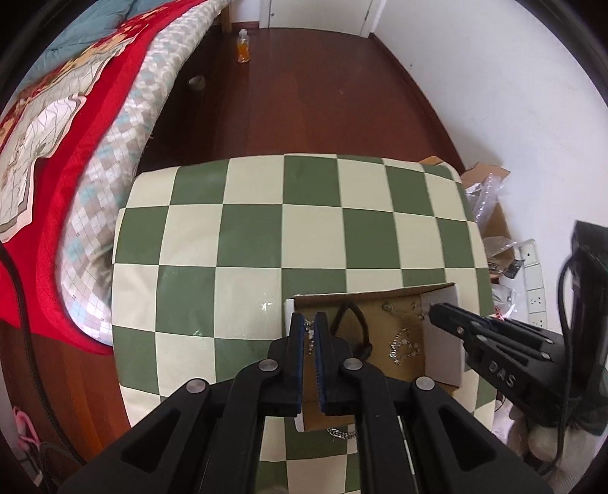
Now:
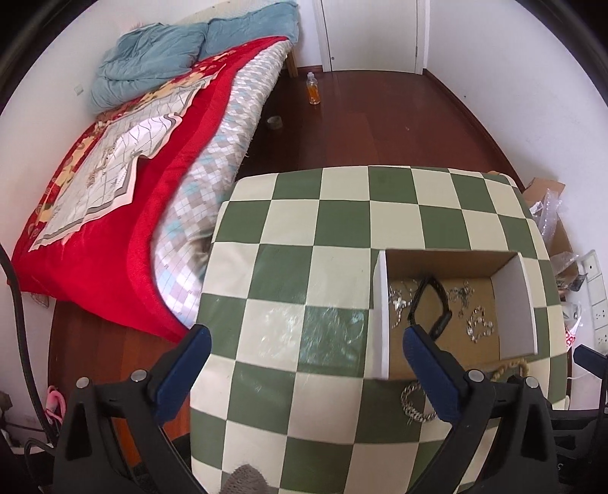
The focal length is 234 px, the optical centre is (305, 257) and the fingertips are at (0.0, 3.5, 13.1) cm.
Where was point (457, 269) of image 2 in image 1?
[381, 297]
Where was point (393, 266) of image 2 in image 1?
[304, 302]
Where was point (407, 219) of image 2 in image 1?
[326, 227]
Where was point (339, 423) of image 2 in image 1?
[270, 446]
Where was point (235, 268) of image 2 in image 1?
[138, 296]
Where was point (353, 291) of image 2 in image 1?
[263, 320]
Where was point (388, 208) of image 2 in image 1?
[304, 213]
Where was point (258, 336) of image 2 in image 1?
[174, 370]
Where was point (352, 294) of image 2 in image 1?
[263, 323]
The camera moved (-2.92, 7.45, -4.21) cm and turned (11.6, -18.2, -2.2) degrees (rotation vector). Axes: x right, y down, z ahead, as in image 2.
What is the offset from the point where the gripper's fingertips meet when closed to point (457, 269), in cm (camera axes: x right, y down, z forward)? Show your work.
In image 1: (381, 297)
Lens distortion: large, but it has little effect on this depth
Corrected for the turn = (381, 297) rotated by (-11.6, 18.2, 2.2) degrees = (482, 367)
Disparity in y = 367 − 269 = 98 px
Pixels from centre = 367 − 257 = 110 px
Depth = (focal length × move down − pixels from centre × move ahead) / disparity = (234 × 7.45 − 110 × (-4.21)) / 98 = (1743.3 − (-463.1)) / 98 = 2206.4 / 98 = 22.5 cm
Right of the camera ≈ 17.3 cm
Down from the camera ≈ 1.4 cm
Offset = (right, down, depth) − fingertips = (17.3, 1.4, 22.5) − (0.0, 3.5, 13.1) = (17.3, -2.1, 9.4) cm
Would closing now pinch that exact spot? no
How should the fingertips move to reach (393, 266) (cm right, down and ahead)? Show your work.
In image 1: (304, 302)
Lens distortion: small
Corrected for the turn = (304, 302) rotated by (-11.6, 18.2, 2.2) degrees = (381, 360)
Disparity in y = 360 − 266 = 94 px
Pixels from centre = 360 − 257 = 103 px
Depth = (focal length × move down − pixels from centre × move ahead) / disparity = (234 × 7.45 − 103 × (-4.21)) / 94 = (1743.3 − (-433.63)) / 94 = 2176.93 / 94 = 23.2 cm
Right of the camera ≈ 9.1 cm
Down from the camera ≈ 0.9 cm
Offset = (right, down, depth) − fingertips = (9.1, 0.9, 23.2) − (0.0, 3.5, 13.1) = (9.1, -2.6, 10.1) cm
Would closing now pinch that exact spot? no
